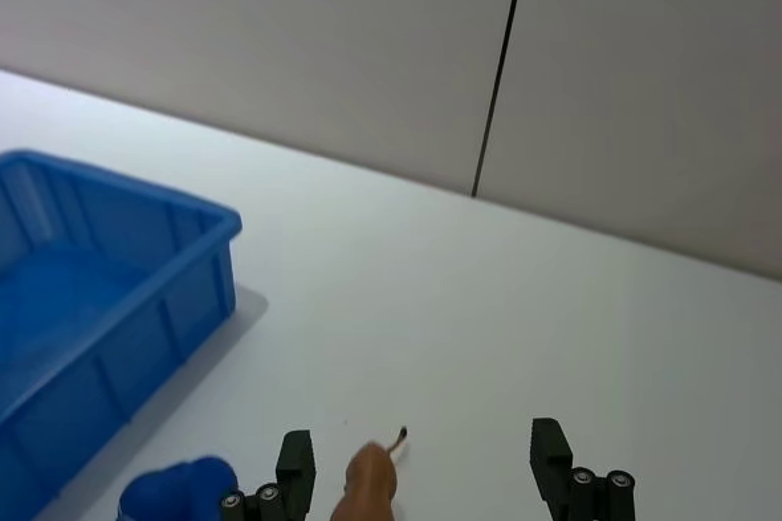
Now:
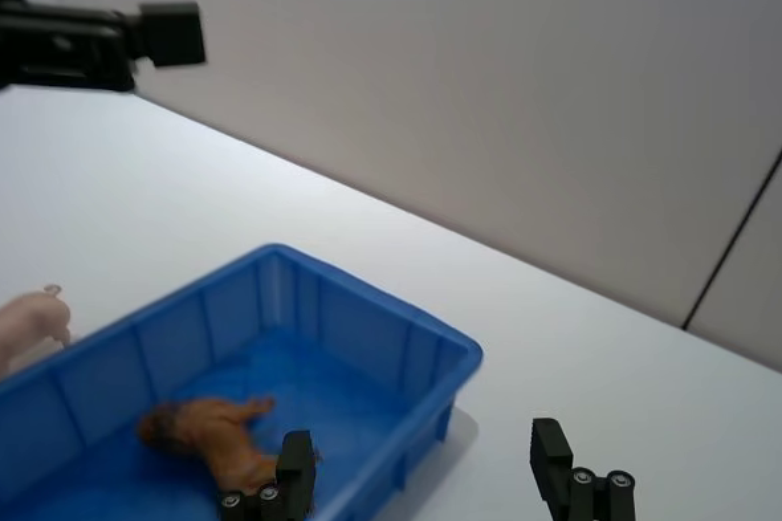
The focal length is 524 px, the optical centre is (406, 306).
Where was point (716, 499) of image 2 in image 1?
[486, 324]
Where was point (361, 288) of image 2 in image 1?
[115, 180]
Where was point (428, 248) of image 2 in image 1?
[226, 155]
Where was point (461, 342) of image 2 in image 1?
[217, 212]
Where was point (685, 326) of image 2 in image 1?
[474, 193]
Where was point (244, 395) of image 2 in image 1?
[11, 310]
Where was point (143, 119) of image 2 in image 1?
out of view
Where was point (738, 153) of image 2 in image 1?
[479, 13]
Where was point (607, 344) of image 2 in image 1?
[400, 216]
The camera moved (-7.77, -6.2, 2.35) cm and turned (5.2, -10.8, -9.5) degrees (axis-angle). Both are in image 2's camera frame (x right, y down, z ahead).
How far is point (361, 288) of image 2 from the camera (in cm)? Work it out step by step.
In image 1: (115, 180)
Lens distortion: small
With the camera's turn undone = (115, 180) rotated by (-5.2, 10.8, 9.5) degrees = (255, 203)
Shift in x = 255 - 361 = -106 px
Pixels from centre = 255 - 406 = -151 px
Depth = (focal length * move right - pixels from centre * move ahead) / shift = (524 * (-7.77) - (-151) * 2.35) / (-106) = (-4071.48 - (-354.85)) / (-106) = -3716.63 / (-106) = 35.1 cm
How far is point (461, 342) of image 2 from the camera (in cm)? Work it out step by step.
In image 1: (217, 212)
Lens distortion: small
With the camera's turn undone = (217, 212) rotated by (-5.2, 10.8, 9.5) degrees = (337, 243)
Shift in x = 337 - 461 = -124 px
Pixels from centre = 337 - 406 = -69 px
Depth = (focal length * move right - pixels from centre * move ahead) / shift = (524 * (-7.77) - (-69) * 2.35) / (-124) = (-4071.48 - (-162.15)) / (-124) = -3909.33 / (-124) = 31.5 cm
